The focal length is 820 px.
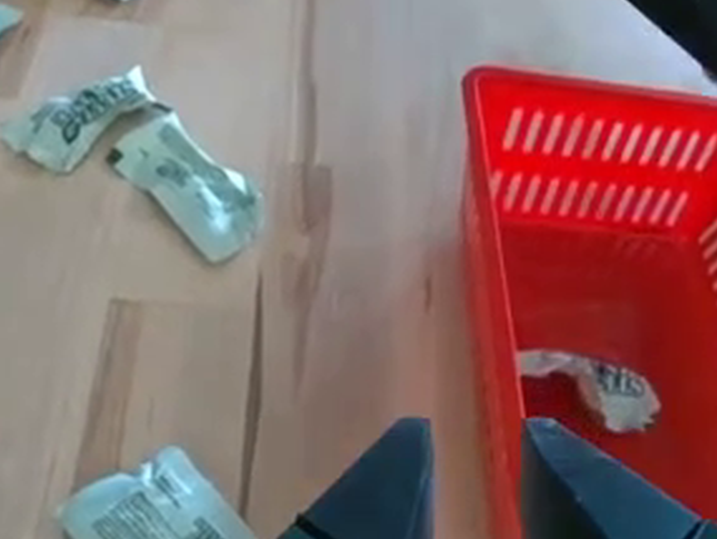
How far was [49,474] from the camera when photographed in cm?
21.8

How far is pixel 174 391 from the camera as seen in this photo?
238 millimetres

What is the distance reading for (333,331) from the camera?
25.8 centimetres

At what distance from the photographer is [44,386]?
0.233m

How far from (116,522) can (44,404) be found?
0.044m

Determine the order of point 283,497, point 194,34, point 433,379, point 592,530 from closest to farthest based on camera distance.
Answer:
point 592,530 → point 283,497 → point 433,379 → point 194,34

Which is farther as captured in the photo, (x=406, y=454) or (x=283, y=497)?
(x=283, y=497)

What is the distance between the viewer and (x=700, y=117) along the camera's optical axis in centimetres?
26.6

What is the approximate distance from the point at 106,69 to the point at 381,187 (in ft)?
0.361

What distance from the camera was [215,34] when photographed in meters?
0.333

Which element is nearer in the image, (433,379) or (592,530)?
(592,530)

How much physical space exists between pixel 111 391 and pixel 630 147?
182mm

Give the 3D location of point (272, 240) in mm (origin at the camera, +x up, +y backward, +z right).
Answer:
(9, -276, -28)

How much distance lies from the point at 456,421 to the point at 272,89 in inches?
5.88

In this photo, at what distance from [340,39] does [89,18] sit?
0.097 metres

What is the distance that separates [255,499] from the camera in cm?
22.2

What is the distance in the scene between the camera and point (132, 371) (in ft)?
0.787

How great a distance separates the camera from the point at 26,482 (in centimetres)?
21.6

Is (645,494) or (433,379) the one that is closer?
(645,494)

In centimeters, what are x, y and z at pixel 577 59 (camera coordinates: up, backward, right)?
(9.2, -36.0, 9.7)

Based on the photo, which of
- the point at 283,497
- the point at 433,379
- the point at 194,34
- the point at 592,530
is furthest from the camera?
the point at 194,34

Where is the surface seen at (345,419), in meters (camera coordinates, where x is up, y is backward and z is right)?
(-0.044, -0.240, -0.003)

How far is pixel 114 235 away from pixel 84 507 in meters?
0.092
